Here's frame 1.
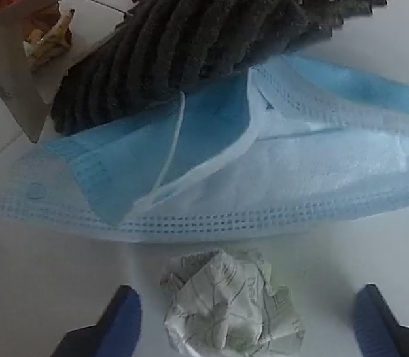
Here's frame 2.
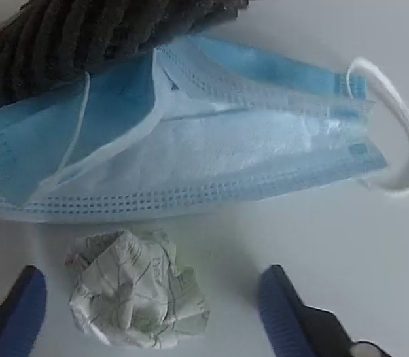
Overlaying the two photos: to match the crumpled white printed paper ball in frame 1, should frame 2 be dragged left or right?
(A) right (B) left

(A) right

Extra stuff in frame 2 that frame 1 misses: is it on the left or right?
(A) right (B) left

(A) right

